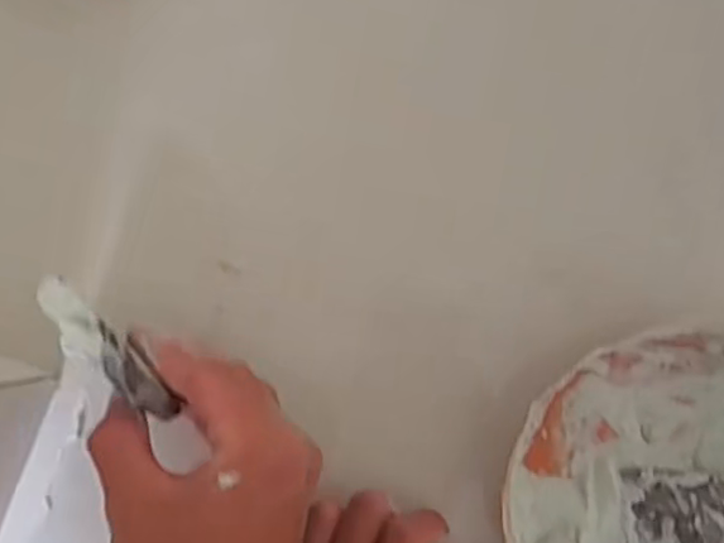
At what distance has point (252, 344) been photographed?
0.418 m

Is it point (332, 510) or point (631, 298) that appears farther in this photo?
point (631, 298)

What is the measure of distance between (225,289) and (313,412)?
3.19 inches

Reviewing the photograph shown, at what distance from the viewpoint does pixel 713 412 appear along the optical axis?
0.369 m

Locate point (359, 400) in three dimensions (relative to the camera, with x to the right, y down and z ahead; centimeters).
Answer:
(0.1, 7.4, 43.1)

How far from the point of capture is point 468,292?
435 mm

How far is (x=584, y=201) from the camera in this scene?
420 mm

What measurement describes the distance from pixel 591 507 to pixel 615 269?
0.136 meters

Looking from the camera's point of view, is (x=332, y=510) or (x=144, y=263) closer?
(x=332, y=510)

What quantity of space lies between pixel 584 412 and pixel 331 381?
0.468ft

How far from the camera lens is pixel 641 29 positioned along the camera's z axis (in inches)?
16.15

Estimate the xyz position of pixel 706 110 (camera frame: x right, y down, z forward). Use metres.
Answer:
(0.191, -0.091, 0.396)

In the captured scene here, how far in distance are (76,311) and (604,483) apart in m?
0.255

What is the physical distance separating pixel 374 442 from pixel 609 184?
19.9 centimetres

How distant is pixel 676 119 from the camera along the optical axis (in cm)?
40.3

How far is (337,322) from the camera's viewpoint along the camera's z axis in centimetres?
43.2

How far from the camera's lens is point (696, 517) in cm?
34.9

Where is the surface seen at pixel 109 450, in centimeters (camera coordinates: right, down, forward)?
(-9.6, 7.2, 31.8)

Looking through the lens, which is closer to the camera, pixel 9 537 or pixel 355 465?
pixel 9 537

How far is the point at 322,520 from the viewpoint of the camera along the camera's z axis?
354 millimetres
